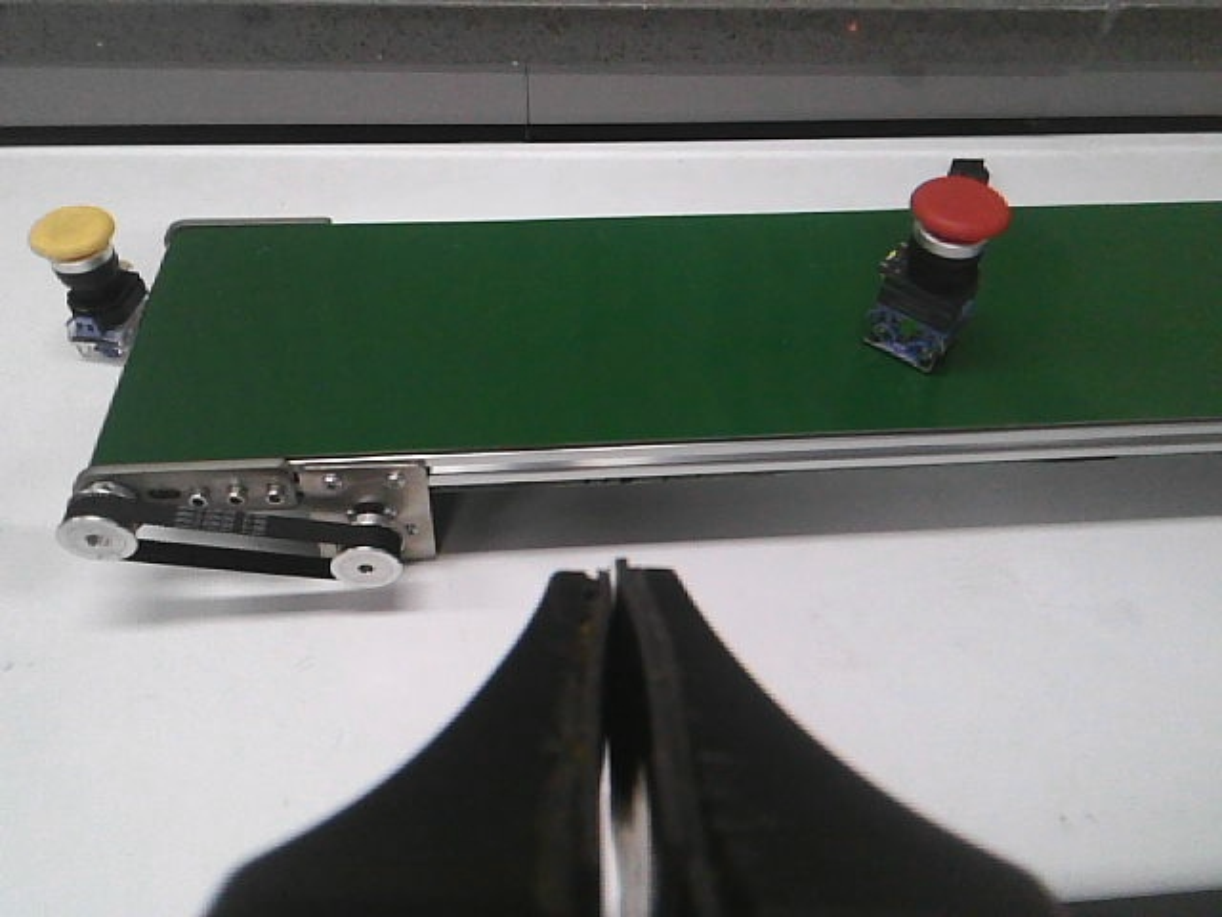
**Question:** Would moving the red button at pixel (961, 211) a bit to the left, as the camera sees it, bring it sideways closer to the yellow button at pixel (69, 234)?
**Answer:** yes

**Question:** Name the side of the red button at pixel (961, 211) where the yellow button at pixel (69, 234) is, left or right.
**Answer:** left

